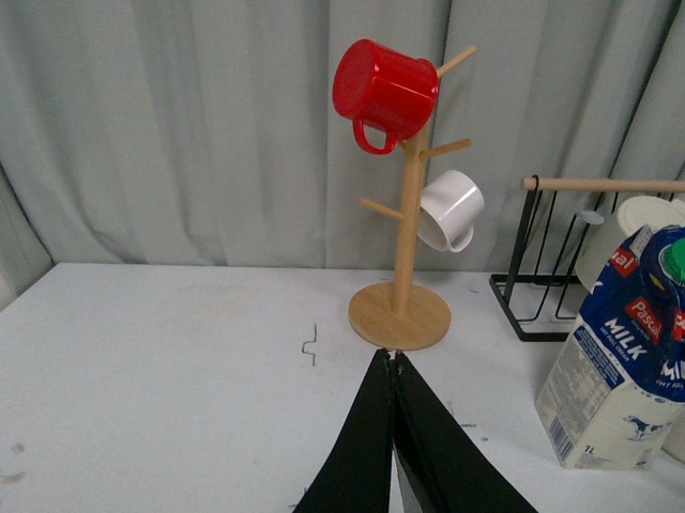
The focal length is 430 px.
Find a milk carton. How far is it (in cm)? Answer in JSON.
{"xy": [610, 401], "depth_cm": 31.4}
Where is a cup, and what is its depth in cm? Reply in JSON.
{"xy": [383, 88], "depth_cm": 34.7}
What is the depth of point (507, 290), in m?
0.549
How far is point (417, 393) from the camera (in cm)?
8.2
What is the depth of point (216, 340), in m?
0.499
